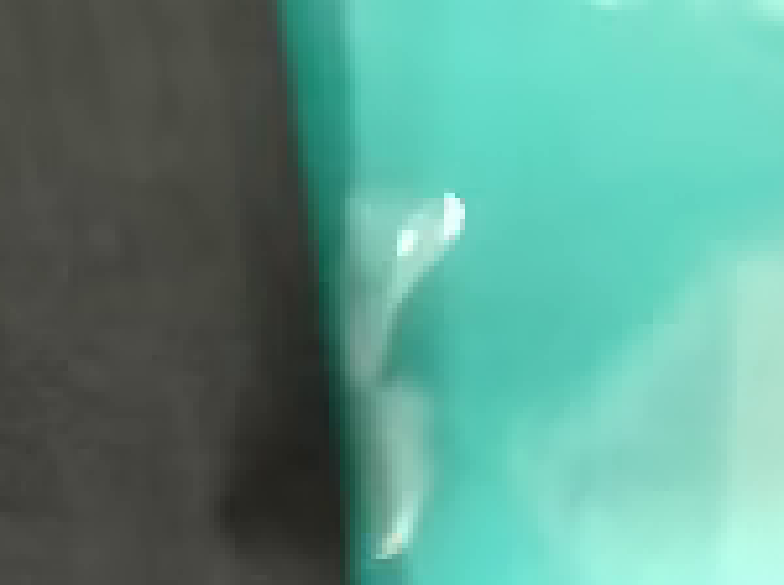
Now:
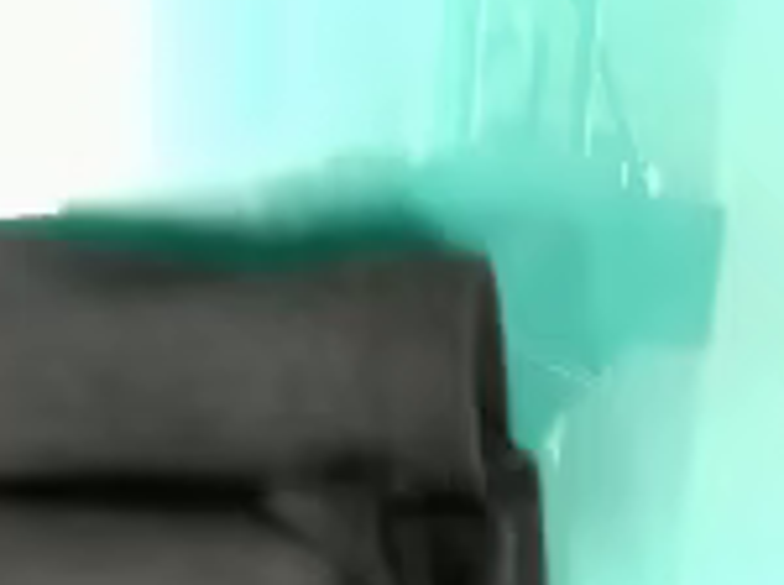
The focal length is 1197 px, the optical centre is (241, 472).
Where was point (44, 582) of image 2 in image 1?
out of view
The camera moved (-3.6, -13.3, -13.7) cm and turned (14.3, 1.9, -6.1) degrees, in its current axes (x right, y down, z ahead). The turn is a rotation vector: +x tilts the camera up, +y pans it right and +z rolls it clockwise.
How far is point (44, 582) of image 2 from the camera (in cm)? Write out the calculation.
Same point in image 1: out of view, so can't triangulate
Depth ≈ 23.9 cm
